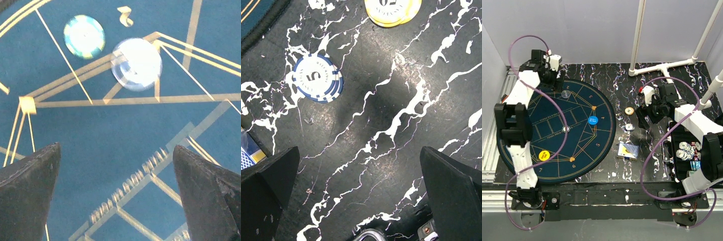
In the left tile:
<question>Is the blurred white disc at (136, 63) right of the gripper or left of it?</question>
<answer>Right.</answer>
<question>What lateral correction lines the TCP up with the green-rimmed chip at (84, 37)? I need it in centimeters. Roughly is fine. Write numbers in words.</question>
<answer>Left three centimetres.</answer>
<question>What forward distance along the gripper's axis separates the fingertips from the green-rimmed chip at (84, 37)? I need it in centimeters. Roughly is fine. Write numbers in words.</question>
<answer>Twelve centimetres.</answer>
